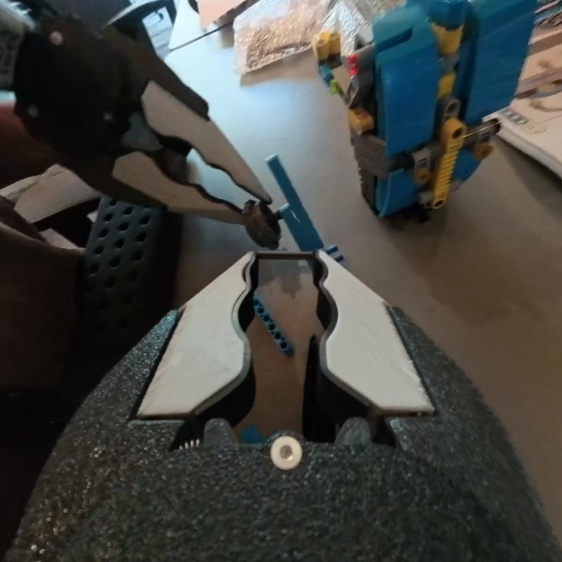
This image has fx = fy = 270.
depth from camera for the surface at x=367, y=392
Use centimetres.
6.6 centimeters
From where this photo was taken, how far away is the surface at x=480, y=350? Use centimetres.
14.8 centimeters
Is the distance from the camera to the surface at x=39, y=502 smaller than the distance from the camera to the surface at x=455, y=165? (yes/no)
Yes
Camera distance of the surface at x=2, y=147? Use centimetres.
26.2 centimeters
what is distance between the surface at x=455, y=165 and the surface at x=367, y=392
Use centimetres.
15.3 centimeters
